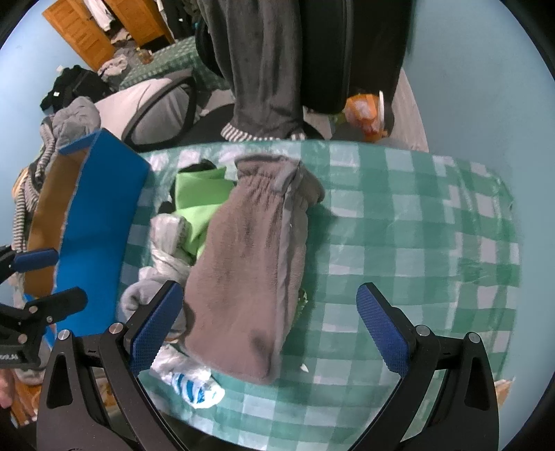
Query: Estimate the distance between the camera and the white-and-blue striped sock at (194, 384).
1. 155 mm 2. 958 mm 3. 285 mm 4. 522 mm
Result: 1.
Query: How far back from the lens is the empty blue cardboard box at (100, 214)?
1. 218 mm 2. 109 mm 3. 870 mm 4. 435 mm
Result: 1.
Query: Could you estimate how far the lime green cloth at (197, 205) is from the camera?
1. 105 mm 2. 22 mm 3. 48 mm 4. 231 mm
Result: 4.
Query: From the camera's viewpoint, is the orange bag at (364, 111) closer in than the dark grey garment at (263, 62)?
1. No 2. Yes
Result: 1.
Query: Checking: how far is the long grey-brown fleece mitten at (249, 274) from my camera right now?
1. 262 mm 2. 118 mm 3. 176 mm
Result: 3.
